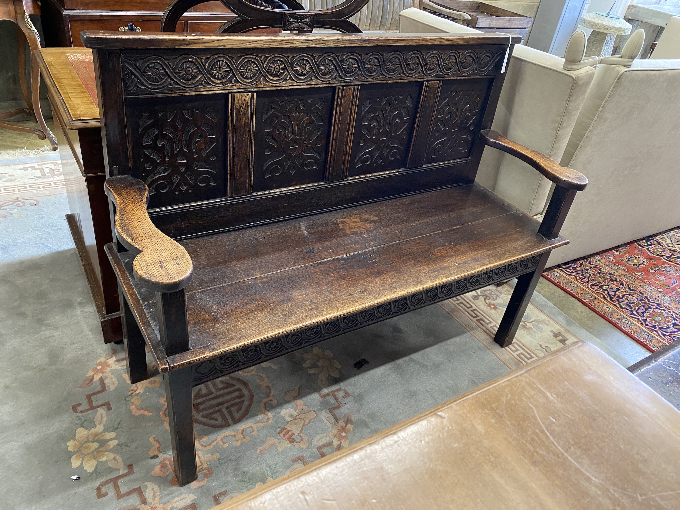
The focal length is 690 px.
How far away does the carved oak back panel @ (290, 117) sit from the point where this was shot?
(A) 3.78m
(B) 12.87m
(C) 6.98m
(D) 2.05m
D
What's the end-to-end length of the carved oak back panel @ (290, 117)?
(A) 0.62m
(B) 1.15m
B
